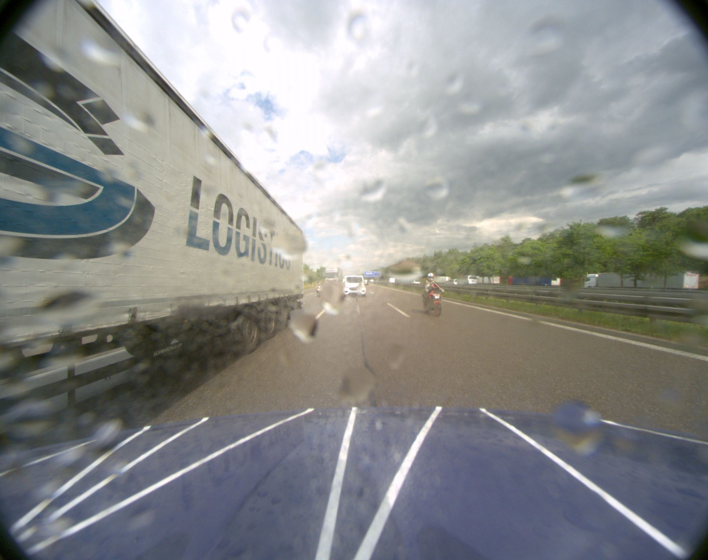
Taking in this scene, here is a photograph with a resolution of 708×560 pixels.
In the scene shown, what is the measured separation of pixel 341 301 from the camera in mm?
19316

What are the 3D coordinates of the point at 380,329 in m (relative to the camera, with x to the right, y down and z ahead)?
(0.83, 1.54, 8.22)

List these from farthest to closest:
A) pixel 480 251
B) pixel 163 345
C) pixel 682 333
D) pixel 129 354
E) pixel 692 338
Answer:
pixel 480 251, pixel 682 333, pixel 692 338, pixel 163 345, pixel 129 354

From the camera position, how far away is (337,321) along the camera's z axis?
10184mm

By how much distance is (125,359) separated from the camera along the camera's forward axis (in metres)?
2.89

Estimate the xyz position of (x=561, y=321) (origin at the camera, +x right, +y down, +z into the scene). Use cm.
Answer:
(695, 129, 838)

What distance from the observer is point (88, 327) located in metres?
2.06

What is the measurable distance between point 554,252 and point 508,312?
165 feet

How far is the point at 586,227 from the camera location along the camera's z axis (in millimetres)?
42262

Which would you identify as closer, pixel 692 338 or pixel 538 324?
pixel 692 338

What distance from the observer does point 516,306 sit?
1113cm

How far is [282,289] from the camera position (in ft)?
25.2

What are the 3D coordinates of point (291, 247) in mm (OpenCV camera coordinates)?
(-2322, -1282, 8958)

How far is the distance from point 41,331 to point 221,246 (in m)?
2.65

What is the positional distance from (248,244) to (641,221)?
110831mm

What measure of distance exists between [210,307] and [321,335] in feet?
13.7

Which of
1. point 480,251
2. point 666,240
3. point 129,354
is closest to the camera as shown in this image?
point 129,354

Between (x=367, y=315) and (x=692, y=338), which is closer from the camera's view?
(x=692, y=338)

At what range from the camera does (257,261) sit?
5.67 metres

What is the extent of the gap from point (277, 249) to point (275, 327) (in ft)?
7.55

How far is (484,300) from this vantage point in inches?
553

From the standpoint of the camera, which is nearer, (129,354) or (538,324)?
(129,354)

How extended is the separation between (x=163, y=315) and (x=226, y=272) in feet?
5.05
